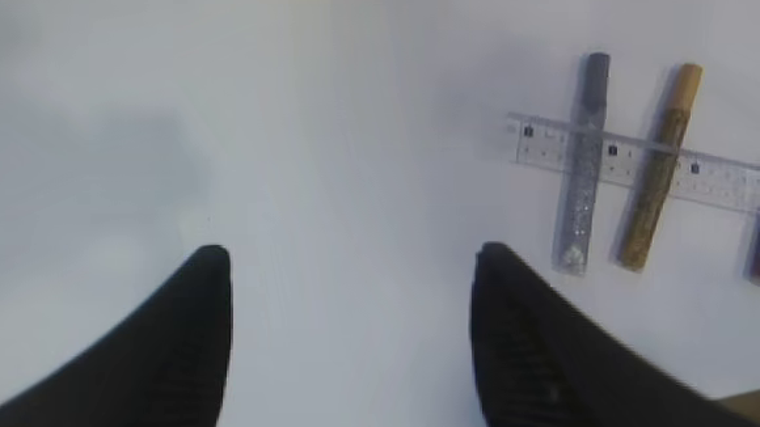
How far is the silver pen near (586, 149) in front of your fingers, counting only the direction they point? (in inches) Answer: Roughly 9.5 inches.
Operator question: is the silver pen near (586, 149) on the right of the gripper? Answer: yes
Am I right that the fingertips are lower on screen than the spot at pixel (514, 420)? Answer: No.
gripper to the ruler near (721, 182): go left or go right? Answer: Right, judging by the image.
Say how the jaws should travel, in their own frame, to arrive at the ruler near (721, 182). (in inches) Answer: Go 8.7 inches right, 4.0 inches down and 9.8 inches forward.
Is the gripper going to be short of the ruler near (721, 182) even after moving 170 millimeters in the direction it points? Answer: yes
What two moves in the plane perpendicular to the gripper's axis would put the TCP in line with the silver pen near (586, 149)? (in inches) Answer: It's 5.4 inches right and 3.1 inches down.
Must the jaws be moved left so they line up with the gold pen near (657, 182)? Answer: no
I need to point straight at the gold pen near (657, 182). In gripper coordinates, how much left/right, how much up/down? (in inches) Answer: You'd move 7.0 inches right and 3.7 inches down.
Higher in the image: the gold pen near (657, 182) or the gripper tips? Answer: In the image, the gold pen near (657, 182) appears higher than the gripper tips.
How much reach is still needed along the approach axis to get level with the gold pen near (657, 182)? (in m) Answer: 0.234 meters.
